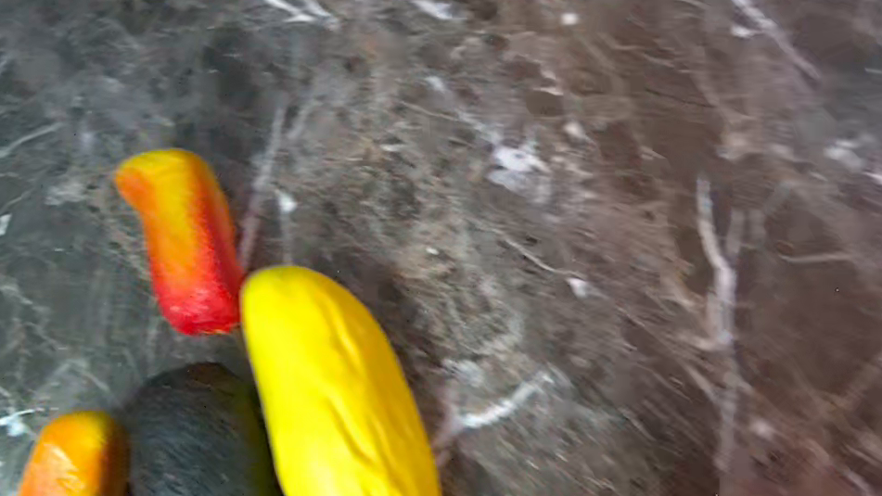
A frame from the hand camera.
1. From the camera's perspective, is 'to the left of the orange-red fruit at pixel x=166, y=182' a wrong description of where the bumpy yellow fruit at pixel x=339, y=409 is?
Yes.
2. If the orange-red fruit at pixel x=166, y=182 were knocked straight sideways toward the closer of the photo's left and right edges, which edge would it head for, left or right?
Left.
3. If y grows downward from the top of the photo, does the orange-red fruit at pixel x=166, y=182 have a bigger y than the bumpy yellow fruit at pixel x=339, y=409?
No.
